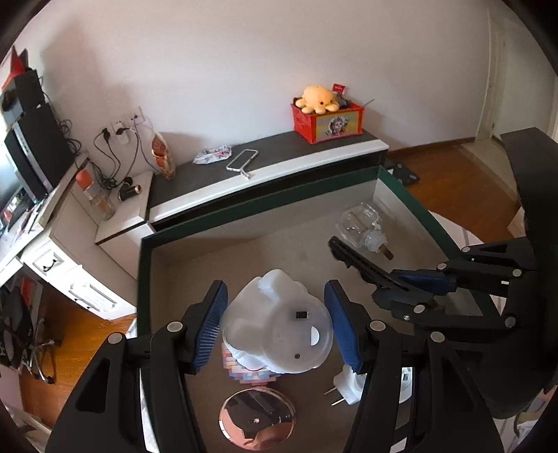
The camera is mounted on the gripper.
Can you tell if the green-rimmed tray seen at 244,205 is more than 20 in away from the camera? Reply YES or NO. NO
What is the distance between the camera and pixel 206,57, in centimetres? Around 68.6 cm
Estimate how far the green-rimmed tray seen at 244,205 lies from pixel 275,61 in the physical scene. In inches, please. Around 38.3 in
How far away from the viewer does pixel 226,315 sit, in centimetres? Around 9.9 cm
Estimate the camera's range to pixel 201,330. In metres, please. Around 0.075 m
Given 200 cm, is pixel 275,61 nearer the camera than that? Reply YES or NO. YES
